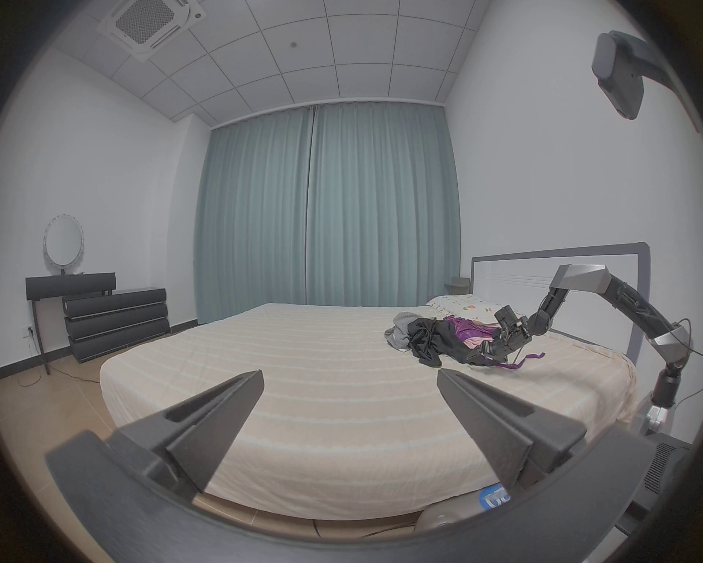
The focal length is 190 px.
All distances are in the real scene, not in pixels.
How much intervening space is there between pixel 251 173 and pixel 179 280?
1619 millimetres

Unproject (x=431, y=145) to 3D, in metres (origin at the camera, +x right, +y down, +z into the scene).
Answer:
(0.951, -1.601, 1.829)

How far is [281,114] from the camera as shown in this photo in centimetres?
191.3

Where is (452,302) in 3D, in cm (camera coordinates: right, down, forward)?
(75.6, 15.3, 130.3)

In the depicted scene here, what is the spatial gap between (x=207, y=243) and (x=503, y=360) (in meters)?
2.941

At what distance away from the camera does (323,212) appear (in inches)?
76.88

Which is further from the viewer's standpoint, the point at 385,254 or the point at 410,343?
the point at 385,254

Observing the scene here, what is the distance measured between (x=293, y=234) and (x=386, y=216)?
3.337 ft

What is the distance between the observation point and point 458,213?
6.143ft

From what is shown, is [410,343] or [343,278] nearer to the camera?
[410,343]

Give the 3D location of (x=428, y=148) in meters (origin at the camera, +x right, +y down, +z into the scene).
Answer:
(0.909, -1.548, 1.835)

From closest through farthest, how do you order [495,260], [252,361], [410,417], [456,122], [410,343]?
[410,417]
[252,361]
[410,343]
[495,260]
[456,122]

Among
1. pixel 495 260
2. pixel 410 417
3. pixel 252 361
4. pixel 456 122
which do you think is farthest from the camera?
pixel 456 122

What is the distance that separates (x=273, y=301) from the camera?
2051 mm

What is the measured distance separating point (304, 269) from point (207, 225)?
1501mm

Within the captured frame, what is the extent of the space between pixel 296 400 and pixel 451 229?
211.9cm

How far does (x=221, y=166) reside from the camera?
2002 millimetres

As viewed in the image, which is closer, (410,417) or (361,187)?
(410,417)

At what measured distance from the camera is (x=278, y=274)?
6.646 ft

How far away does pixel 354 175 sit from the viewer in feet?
6.259

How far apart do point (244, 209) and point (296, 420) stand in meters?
2.335

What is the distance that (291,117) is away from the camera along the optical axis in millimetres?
1905

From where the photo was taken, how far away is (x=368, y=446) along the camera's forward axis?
0.947 feet
